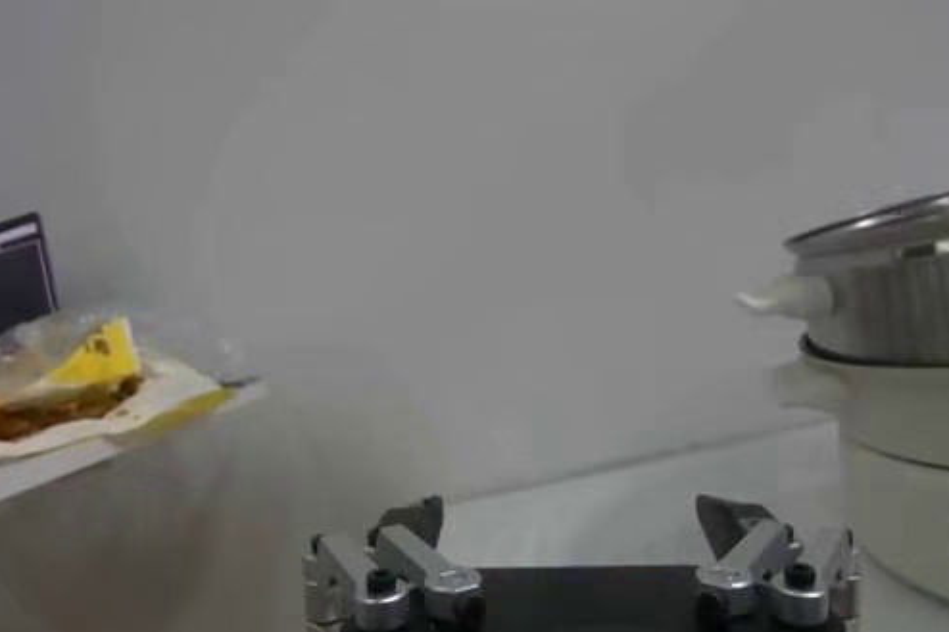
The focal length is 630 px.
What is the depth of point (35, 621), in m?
0.905
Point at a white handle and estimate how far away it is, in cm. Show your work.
Position in the image: (798, 298)
Opposite edges: (736, 296), (832, 296)
Apparent span = 832 - 736 = 96 px
True span: about 5.6 cm
Distance = focal length * true span / apparent span = 630 * 5.6 / 96 = 36.8 cm
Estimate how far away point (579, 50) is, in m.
0.676
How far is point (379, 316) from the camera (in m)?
0.756
